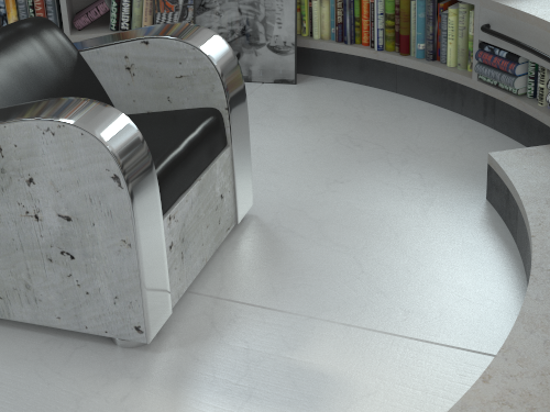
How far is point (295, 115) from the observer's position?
13.3ft

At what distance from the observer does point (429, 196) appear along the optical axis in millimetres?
3364

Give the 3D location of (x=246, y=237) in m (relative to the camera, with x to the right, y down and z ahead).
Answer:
(-0.09, 0.10, 3.17)

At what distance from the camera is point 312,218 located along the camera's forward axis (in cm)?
326

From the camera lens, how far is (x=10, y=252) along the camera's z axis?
2634 mm

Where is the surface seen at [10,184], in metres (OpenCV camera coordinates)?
(-0.68, -0.06, 2.53)

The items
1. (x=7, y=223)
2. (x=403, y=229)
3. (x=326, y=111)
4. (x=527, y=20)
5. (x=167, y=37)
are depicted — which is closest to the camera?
(x=7, y=223)

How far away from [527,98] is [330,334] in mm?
1477

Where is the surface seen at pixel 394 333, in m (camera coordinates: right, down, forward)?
(0.32, 0.34, 2.67)

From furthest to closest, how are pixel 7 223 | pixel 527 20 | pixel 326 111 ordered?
pixel 326 111, pixel 527 20, pixel 7 223

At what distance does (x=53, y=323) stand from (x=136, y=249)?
39 cm

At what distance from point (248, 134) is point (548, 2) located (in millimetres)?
1296

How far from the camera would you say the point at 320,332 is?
269cm

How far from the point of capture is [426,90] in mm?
4105

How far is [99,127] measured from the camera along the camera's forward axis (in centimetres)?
240

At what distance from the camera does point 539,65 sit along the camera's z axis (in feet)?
11.7

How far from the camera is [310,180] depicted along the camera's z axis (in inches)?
138

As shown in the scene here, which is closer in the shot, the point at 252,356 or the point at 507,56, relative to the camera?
the point at 252,356

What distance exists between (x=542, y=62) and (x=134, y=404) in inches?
75.8

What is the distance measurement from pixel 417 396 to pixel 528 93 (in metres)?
1.63

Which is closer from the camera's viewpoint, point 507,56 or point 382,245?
point 382,245

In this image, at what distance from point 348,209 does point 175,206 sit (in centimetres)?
80
